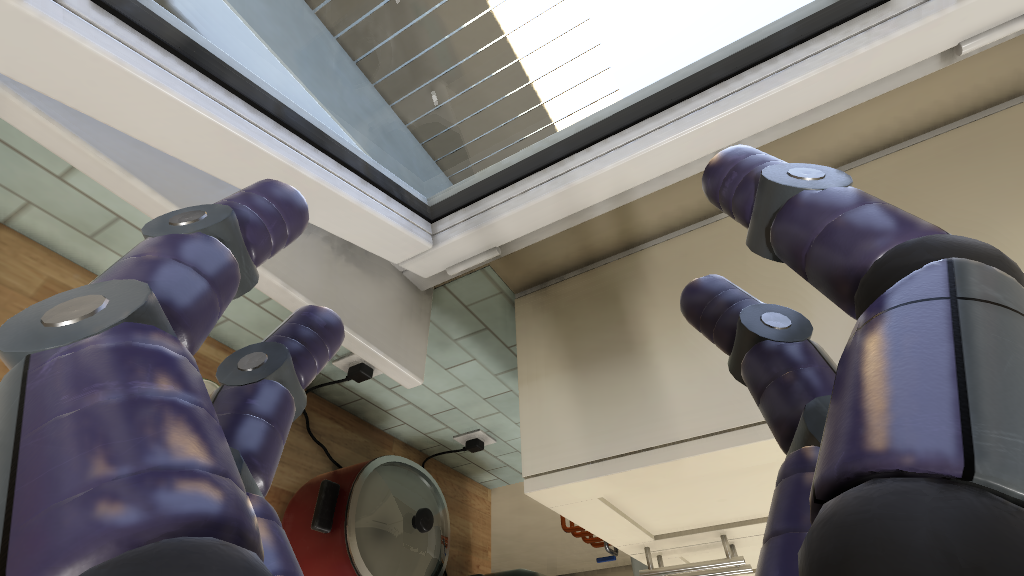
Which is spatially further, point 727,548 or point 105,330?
point 727,548

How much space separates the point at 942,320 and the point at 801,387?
5.9 cm

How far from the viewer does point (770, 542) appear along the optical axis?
0.291ft

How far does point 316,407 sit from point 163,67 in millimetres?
835

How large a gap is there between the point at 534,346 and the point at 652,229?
25.0 cm

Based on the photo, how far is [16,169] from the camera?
600 millimetres

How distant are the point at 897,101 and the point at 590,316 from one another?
457mm

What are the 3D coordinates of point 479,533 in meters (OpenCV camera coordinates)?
(-0.096, 0.725, 1.395)

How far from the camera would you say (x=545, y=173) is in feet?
1.79

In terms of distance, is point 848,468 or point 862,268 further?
point 862,268

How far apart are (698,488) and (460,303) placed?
45.7cm

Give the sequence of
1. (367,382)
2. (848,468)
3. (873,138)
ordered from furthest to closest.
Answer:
1. (367,382)
2. (873,138)
3. (848,468)

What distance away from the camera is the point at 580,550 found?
217.6cm

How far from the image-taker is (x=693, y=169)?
1.860 feet

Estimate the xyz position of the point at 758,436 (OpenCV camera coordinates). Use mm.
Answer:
(259, 156, 496)

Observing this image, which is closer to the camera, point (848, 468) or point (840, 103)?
point (848, 468)

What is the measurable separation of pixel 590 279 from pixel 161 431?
705 mm

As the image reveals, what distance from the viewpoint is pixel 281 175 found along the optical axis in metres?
0.42

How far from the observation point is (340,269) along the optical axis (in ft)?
1.88

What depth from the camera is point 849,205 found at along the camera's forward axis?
96 mm

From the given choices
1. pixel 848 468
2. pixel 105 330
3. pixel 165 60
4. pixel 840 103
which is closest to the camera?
pixel 848 468

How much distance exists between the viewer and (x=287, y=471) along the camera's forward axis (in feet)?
3.01

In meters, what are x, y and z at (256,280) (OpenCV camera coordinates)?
(-0.066, -0.002, 0.122)
